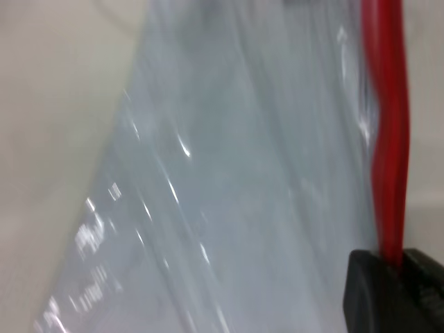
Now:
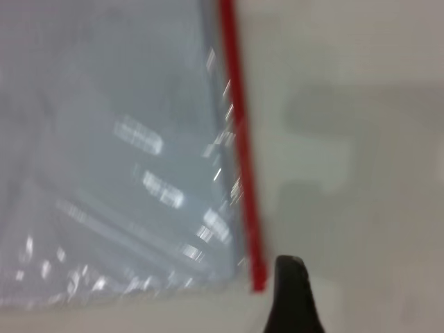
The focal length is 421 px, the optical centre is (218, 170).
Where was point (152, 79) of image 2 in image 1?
[354, 138]
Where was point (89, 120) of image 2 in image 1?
[272, 171]
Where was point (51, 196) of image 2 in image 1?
[211, 245]
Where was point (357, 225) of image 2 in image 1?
out of view
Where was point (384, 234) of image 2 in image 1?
out of view
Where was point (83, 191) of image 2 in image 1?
[247, 246]
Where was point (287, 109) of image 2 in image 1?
out of view
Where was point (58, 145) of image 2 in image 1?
[232, 191]
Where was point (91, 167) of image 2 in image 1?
[261, 222]
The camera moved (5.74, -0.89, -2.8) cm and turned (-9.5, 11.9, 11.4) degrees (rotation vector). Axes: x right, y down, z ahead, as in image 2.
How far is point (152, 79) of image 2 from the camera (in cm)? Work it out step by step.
Same point in image 1: (354, 138)
Lens distortion: small
With the camera's turn undone = (354, 138) rotated by (9.5, -11.9, -11.4) degrees = (250, 52)
Disparity in x = 250 − 152 = 98 px
Pixels from centre = 250 − 218 = 32 px
Depth = (focal length × move right − pixels from centre × move ahead) ÷ disparity = (421 × 5.74 − 32 × (-2.8)) ÷ 98 = (2416.54 − (-89.6)) ÷ 98 = 2506.14 ÷ 98 = 25.6 cm
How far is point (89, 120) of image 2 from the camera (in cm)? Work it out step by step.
Same point in image 1: (272, 171)
Lens distortion: small
With the camera's turn undone = (272, 171) rotated by (9.5, -11.9, -11.4) degrees = (177, 99)
Disparity in x = 177 − 89 = 88 px
Pixels from centre = 177 − 218 = -41 px
Depth = (focal length × move right − pixels from centre × move ahead) ÷ disparity = (421 × 5.74 − (-41) × (-2.8)) ÷ 88 = (2416.54 − 114.8) ÷ 88 = 2301.74 ÷ 88 = 26.2 cm
